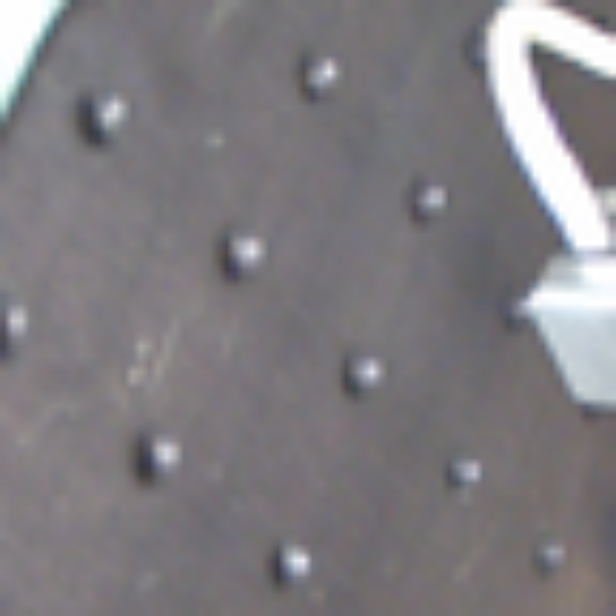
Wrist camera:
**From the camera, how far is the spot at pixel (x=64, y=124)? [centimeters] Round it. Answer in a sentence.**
The range from the camera to the spot at pixel (x=64, y=124) is 11 cm.

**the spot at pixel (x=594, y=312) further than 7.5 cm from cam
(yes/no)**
Yes.

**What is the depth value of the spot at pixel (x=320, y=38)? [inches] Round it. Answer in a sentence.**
In camera coordinates, the spot at pixel (x=320, y=38) has a depth of 5 in.

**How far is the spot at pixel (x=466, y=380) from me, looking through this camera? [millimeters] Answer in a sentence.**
The distance from the camera to the spot at pixel (x=466, y=380) is 149 mm.

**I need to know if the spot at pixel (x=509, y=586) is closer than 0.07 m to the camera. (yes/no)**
No.

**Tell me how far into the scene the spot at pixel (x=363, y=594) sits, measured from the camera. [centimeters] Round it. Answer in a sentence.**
From where the picture was taken, the spot at pixel (x=363, y=594) is about 14 cm away.

